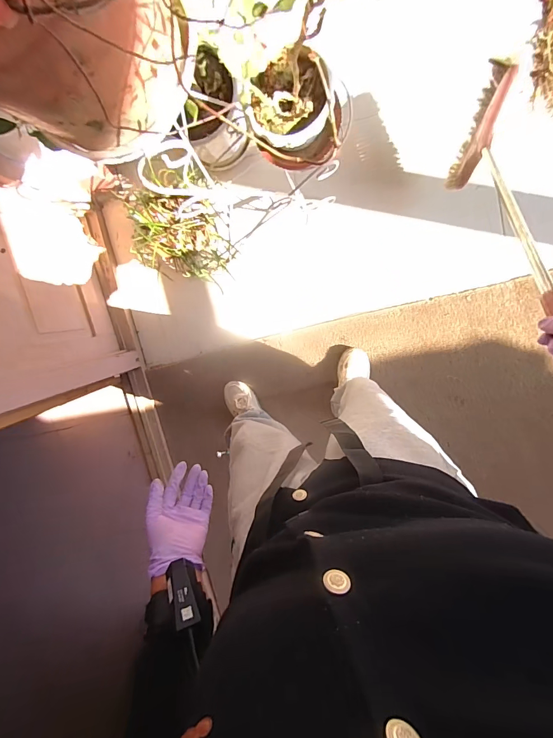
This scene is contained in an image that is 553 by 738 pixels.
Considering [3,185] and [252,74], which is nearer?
[252,74]

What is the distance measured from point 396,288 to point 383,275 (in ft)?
0.212

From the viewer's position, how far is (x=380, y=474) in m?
0.392

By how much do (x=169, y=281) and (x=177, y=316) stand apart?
5.15 inches

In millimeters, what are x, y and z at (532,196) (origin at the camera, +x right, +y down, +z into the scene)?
(860, -581, 1197)

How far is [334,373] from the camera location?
4.310 feet

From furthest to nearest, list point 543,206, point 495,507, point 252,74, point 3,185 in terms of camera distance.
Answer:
point 543,206, point 3,185, point 252,74, point 495,507

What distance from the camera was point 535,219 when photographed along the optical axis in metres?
1.215

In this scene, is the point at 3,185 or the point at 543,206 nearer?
the point at 3,185

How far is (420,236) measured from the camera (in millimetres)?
1201

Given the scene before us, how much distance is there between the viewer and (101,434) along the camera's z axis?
73.35 inches

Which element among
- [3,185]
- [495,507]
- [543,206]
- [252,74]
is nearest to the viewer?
[495,507]

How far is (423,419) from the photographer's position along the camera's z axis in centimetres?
128.8

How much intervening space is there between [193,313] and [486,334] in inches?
41.03

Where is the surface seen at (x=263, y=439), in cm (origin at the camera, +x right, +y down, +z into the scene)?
(-2.8, 15.3, 76.8)

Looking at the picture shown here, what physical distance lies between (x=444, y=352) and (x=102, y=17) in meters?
1.218

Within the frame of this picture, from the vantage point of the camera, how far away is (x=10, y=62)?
27.3 cm

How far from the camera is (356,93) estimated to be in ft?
4.061

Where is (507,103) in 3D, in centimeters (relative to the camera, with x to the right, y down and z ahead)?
(72.8, -83.7, 112.2)

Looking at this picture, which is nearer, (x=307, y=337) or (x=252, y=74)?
(x=252, y=74)

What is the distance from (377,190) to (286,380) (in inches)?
29.05

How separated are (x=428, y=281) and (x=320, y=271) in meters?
0.373

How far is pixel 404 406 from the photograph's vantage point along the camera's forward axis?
4.215 feet
